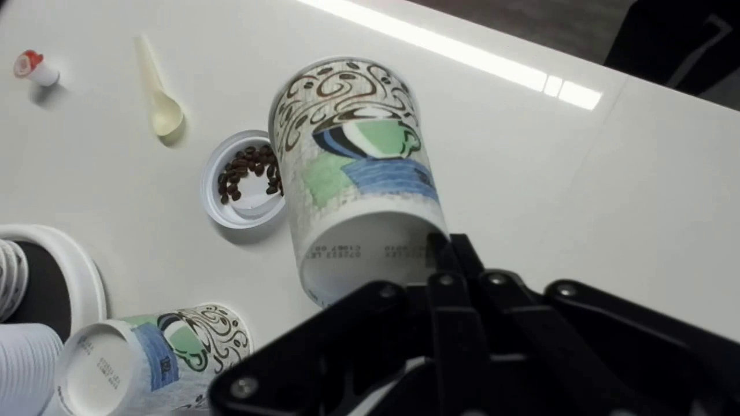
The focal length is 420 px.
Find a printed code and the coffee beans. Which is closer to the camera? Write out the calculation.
Printed code: at (335, 251), depth ≈ 16.4 cm
Coffee beans: at (240, 164), depth ≈ 40.0 cm
Depths: 16.4 < 40.0
Closer to the camera: printed code
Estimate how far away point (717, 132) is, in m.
0.310
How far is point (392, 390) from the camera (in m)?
0.089
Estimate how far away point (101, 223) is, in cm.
43.4
